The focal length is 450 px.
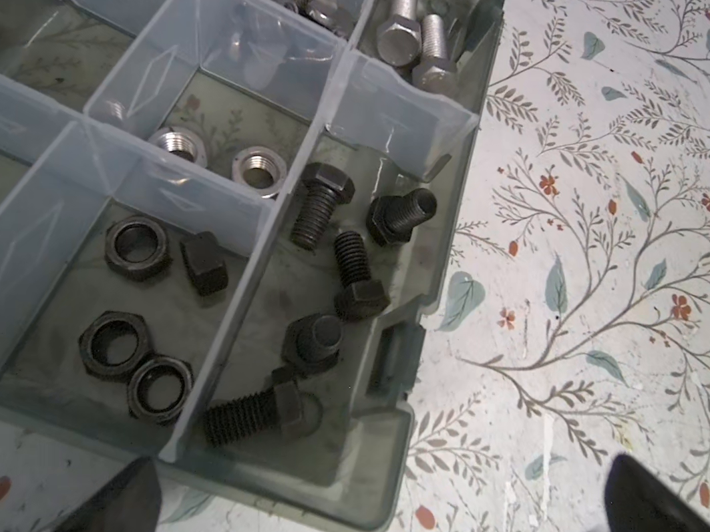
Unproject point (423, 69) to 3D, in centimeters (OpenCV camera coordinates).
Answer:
(3.7, -9.8, 23.0)

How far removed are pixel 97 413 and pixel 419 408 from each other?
124mm

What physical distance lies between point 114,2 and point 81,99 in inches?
1.68

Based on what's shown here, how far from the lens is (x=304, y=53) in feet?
0.601

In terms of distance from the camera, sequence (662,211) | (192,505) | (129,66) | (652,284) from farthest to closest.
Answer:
1. (662,211)
2. (652,284)
3. (192,505)
4. (129,66)

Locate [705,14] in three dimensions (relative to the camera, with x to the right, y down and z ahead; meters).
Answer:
(0.320, -0.215, 0.374)

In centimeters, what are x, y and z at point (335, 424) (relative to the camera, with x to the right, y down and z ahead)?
(-0.7, 5.9, 19.0)

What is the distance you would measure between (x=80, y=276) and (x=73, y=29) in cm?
10.9

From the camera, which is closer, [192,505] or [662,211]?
[192,505]

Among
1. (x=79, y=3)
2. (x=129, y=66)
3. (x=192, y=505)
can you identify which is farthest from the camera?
(x=79, y=3)

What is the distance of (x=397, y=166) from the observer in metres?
0.230

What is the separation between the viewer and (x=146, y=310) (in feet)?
0.596

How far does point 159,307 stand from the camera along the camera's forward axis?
0.183 m

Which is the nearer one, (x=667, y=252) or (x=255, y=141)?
(x=255, y=141)

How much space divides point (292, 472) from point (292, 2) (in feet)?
0.668

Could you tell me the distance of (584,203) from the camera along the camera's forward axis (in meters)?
0.265

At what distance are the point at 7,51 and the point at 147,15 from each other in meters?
0.059

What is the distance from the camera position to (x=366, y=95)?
192mm

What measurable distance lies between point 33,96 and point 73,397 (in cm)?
9.5

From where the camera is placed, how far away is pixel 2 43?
0.192m

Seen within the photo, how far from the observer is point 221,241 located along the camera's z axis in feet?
0.620

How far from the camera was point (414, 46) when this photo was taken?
0.236 meters

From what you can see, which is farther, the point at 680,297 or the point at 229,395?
the point at 680,297
